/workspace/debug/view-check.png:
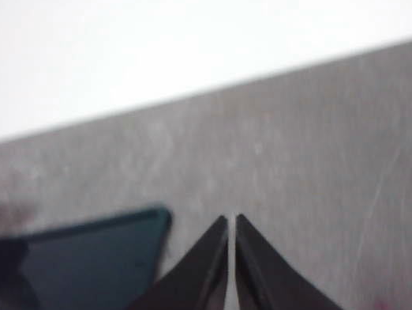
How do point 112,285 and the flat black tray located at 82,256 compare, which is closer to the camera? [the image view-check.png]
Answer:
Point 112,285
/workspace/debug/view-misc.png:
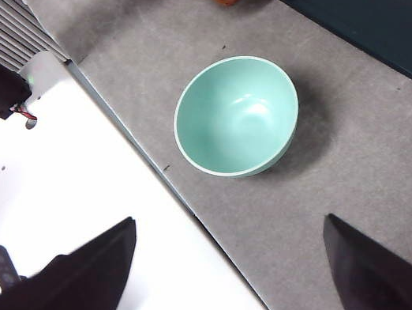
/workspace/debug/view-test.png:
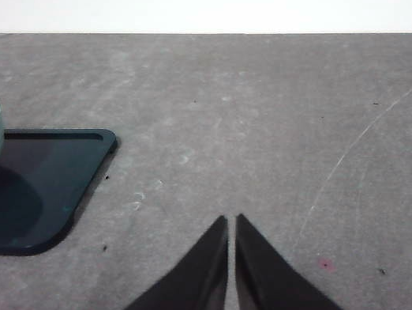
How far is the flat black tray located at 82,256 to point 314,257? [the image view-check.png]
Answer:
About 25.4cm
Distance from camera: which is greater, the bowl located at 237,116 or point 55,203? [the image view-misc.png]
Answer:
Point 55,203
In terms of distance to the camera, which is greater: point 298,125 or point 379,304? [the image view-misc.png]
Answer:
Point 298,125
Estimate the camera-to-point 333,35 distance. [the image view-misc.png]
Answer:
About 36.9cm
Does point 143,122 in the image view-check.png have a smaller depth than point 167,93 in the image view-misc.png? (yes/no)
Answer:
No
